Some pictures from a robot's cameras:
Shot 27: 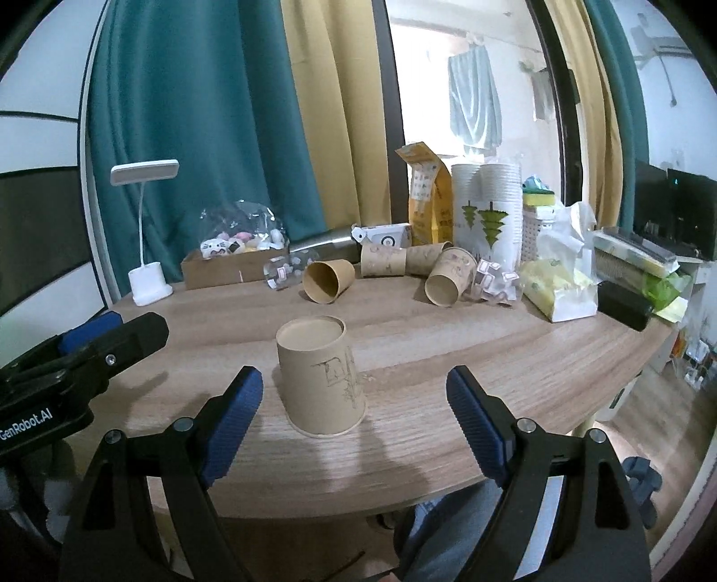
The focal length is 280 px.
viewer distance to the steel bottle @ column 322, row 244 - 601 mm
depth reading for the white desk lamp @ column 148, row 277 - 518 mm
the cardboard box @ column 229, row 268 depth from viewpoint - 569 mm
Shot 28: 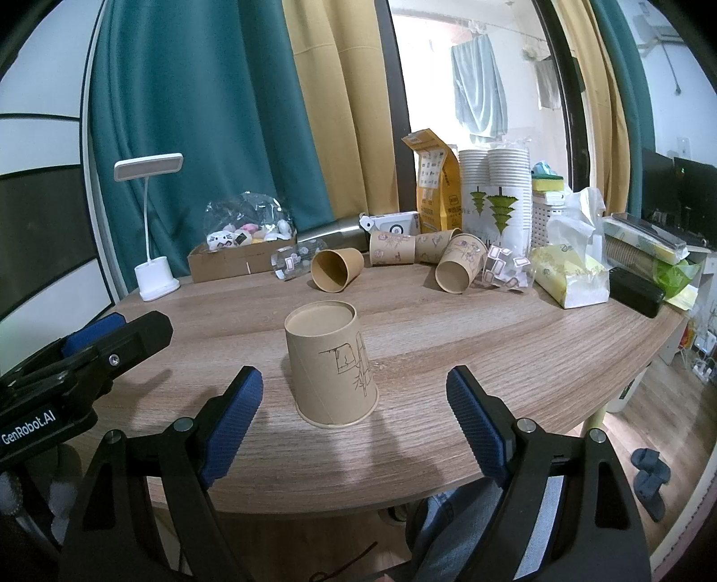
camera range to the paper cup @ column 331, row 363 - 182 mm
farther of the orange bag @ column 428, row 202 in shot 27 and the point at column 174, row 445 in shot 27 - the orange bag @ column 428, row 202 in shot 27
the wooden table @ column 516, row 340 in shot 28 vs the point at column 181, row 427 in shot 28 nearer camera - the point at column 181, row 427 in shot 28
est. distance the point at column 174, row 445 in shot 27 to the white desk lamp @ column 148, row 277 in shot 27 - 634 mm
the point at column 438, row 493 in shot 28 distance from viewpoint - 141 mm
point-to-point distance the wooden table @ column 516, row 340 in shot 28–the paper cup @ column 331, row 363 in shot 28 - 210 mm
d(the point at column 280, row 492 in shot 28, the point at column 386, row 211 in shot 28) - 619 mm
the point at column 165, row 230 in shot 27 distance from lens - 594 mm
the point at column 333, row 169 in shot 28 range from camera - 576 mm
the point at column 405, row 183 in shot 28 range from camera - 667 mm
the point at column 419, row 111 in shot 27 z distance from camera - 1418 mm
